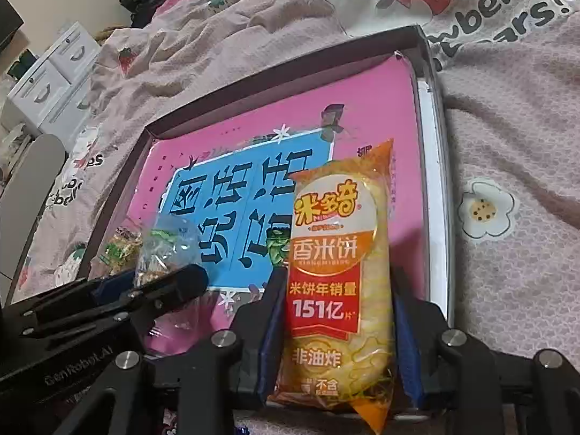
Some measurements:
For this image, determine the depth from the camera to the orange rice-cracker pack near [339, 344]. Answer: 91 mm
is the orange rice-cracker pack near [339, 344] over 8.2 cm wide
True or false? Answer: false
